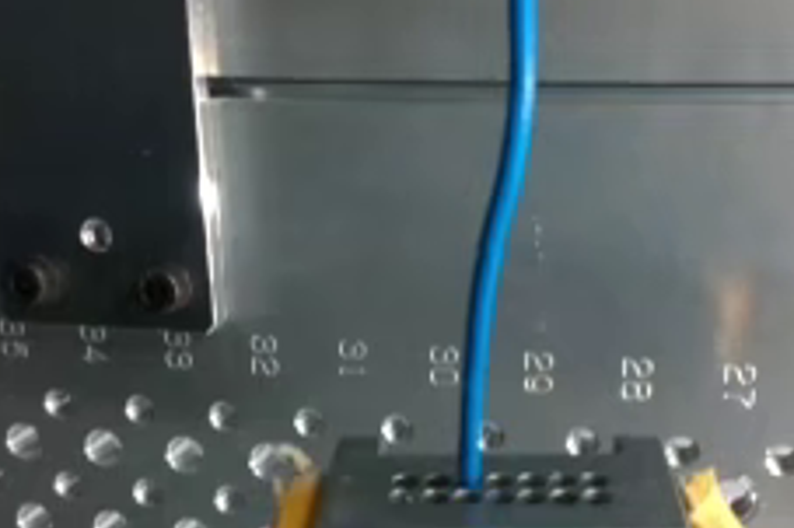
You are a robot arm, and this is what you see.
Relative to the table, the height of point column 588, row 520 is 102 millimeters.
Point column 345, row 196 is 0 millimeters above the table.
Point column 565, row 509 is 100 millimeters above the table.
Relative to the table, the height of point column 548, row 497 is 99 millimeters.
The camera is 203 millimeters above the table.
